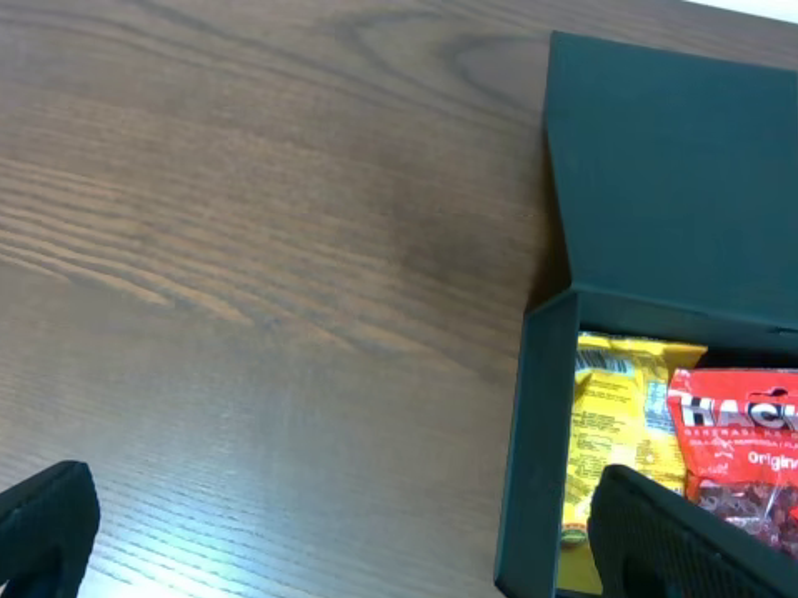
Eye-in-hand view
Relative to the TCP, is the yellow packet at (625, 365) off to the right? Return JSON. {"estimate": true}
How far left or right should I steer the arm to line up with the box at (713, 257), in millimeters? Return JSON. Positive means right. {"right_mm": 232}
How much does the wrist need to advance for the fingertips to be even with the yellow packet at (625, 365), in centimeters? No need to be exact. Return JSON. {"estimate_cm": 21}
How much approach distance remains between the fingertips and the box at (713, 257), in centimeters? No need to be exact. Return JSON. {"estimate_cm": 24}
